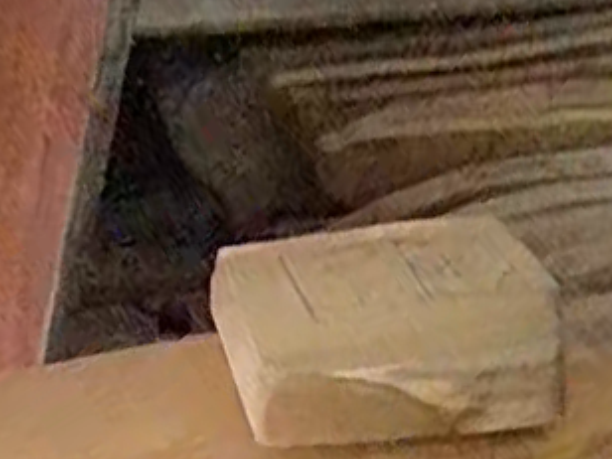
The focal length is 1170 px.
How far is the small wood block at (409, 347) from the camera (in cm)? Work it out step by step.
Endpoints: (216, 335), (560, 305)
Physical size ≈ 15.7 cm
Size in the image = √((560 − 216)² + (335 − 305)²) = 345 px
Distance = focal length × physical size ÷ size in the image = 1170 × 15.7 ÷ 345 = 53.2 cm
